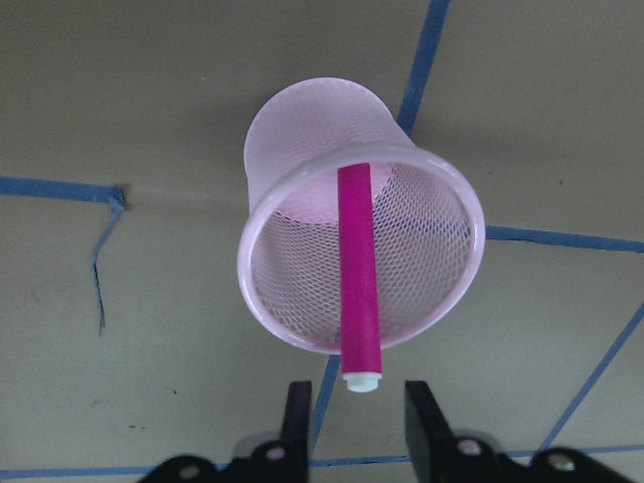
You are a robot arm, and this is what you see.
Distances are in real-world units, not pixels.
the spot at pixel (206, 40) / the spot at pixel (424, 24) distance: 10 centimetres
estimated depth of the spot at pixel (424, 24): 22 centimetres
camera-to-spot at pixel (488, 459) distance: 11 centimetres
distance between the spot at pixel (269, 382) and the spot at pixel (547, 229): 22 centimetres
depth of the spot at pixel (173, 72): 21 centimetres
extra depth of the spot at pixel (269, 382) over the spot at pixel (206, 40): 13 centimetres
